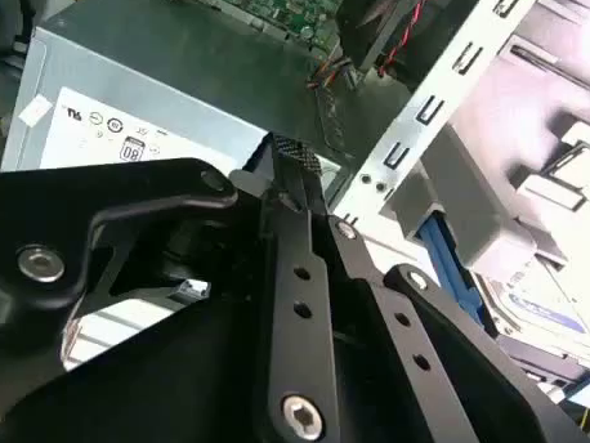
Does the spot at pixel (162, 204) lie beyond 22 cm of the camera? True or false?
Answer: False
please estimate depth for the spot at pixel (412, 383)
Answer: Roughly 8.0 cm
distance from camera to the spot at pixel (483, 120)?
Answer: Roughly 37.7 cm
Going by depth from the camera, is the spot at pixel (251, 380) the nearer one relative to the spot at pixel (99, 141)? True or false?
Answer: True
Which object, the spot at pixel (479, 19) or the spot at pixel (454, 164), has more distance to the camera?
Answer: The spot at pixel (454, 164)
